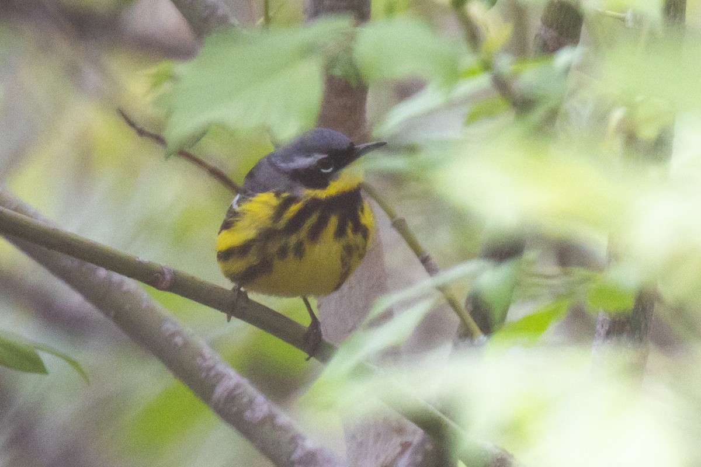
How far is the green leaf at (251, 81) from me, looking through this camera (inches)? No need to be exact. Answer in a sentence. The camera sees the green leaf at (251, 81) at a depth of 12 in.
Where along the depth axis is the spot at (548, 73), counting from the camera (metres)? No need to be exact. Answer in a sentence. From the lens, the spot at (548, 73) is about 0.29 m away.
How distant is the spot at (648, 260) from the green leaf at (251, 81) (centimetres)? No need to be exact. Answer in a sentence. Measured in 3D, the distance from the green leaf at (251, 81) to the spot at (648, 260) is 12 cm.
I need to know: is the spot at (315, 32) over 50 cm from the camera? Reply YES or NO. NO
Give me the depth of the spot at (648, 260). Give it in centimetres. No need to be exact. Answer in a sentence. From the lens, the spot at (648, 260) is about 25 cm away.
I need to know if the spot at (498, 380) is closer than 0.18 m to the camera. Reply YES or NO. NO
